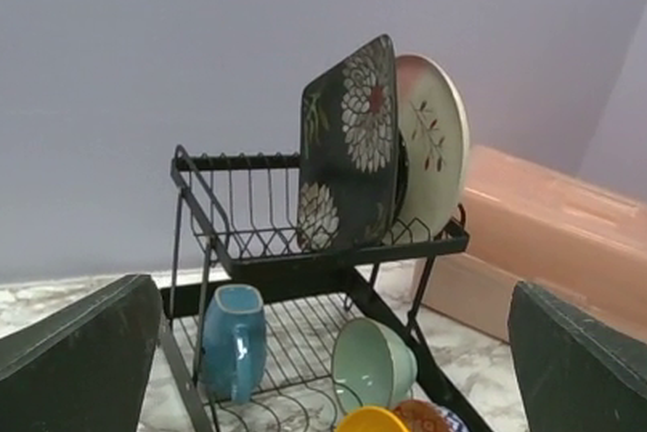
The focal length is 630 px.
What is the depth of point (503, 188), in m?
0.886
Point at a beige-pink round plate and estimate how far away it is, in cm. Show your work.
Position in the image: (434, 121)
Edge pixels: (430, 232), (433, 64)
Span in pixels = sqrt((433 - 430)**2 + (232 - 64)**2) = 168 px
Actual span ~ 17.0 cm
Depth = focal length * actual span / span in pixels = 630 * 17.0 / 168 = 63.8 cm
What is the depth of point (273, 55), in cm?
81.8
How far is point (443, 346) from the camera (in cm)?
89.3
